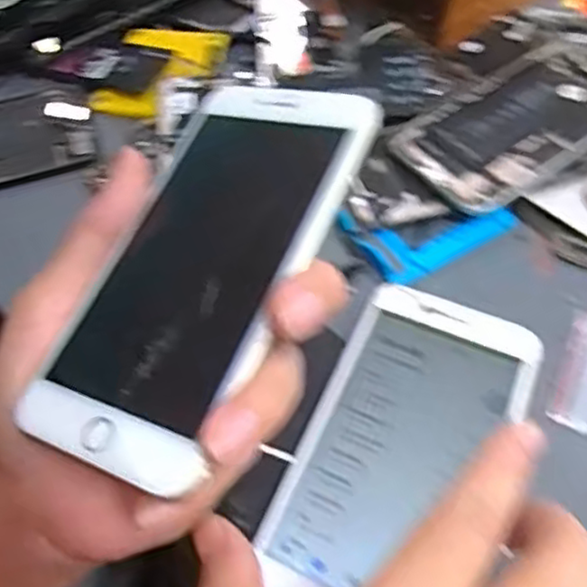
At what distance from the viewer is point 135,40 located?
472 mm

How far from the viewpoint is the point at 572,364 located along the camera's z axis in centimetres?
33.5

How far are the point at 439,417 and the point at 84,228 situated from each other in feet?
0.53

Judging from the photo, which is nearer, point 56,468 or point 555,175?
point 56,468

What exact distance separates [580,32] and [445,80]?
0.10 metres

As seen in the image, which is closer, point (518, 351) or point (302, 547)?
point (302, 547)

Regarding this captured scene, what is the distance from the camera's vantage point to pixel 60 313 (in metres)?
0.25

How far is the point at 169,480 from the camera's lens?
0.21 metres

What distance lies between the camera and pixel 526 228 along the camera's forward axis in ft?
1.26

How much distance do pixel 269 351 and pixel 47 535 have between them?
114mm

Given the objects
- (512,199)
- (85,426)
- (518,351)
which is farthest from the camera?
(512,199)

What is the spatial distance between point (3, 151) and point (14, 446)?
23.9 cm

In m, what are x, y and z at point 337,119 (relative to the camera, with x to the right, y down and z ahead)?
(0.016, -0.063, 0.254)

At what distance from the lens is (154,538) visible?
0.27 meters

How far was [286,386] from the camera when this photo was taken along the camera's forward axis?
0.22m

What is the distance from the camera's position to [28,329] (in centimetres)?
24.9

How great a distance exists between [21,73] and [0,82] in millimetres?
15

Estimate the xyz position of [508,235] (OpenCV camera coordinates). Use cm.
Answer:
(11.5, -3.2, 38.4)

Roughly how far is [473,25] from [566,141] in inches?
4.71

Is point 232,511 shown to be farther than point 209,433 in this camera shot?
Yes

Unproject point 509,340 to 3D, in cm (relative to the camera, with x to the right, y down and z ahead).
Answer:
(9.5, 2.0, 32.0)

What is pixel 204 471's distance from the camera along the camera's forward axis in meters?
0.21

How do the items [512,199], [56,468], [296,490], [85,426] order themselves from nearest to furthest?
[85,426], [56,468], [296,490], [512,199]
